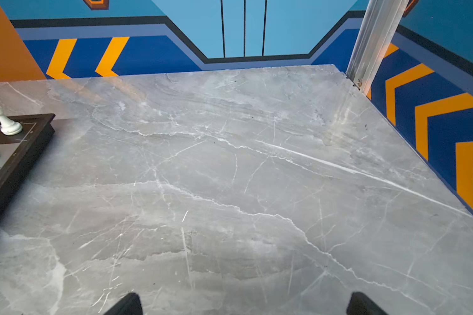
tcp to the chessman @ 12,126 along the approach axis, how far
18.0 centimeters
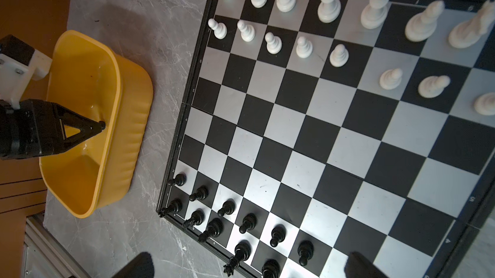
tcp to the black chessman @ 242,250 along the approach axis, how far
9.7 centimeters
